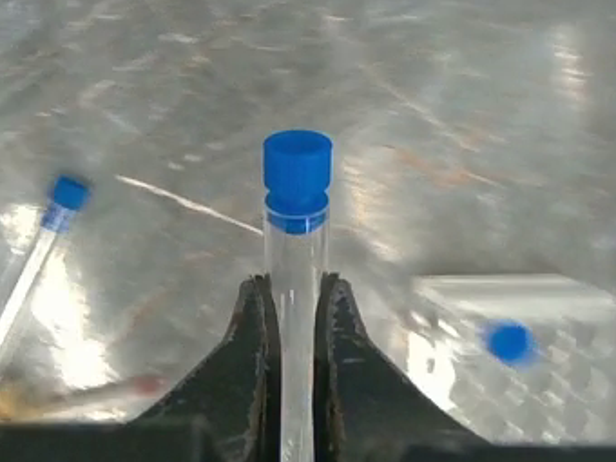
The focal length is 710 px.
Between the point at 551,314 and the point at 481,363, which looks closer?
the point at 551,314

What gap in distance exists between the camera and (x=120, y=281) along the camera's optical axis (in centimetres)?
27.5

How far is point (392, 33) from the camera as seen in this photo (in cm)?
28.4

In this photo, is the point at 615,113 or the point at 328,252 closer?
the point at 328,252

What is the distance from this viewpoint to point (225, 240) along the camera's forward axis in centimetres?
28.2

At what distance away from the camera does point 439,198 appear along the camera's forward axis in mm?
300

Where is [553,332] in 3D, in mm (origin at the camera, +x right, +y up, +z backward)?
(101, -42, -294)

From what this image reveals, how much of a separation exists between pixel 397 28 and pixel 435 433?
0.767ft

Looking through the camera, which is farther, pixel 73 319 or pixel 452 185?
pixel 452 185

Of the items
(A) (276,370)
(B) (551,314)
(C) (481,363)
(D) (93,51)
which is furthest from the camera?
(C) (481,363)

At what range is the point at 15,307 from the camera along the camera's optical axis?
0.27 meters

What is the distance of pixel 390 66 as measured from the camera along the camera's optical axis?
28.6 cm

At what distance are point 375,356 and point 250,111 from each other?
0.619 feet

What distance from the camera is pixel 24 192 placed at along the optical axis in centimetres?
26.1

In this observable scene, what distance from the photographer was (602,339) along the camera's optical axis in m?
0.33

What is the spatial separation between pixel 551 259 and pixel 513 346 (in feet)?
0.34

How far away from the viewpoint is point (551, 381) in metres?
0.33

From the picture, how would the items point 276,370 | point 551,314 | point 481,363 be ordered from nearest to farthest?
1. point 276,370
2. point 551,314
3. point 481,363

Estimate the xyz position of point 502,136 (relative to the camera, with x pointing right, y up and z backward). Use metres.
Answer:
(0.083, 0.040, -0.302)

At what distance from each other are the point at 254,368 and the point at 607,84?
0.882 ft

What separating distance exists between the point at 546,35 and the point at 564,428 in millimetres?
179

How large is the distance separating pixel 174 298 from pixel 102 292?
1.09 inches

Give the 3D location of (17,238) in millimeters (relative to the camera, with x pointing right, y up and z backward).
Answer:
(-108, -3, -263)
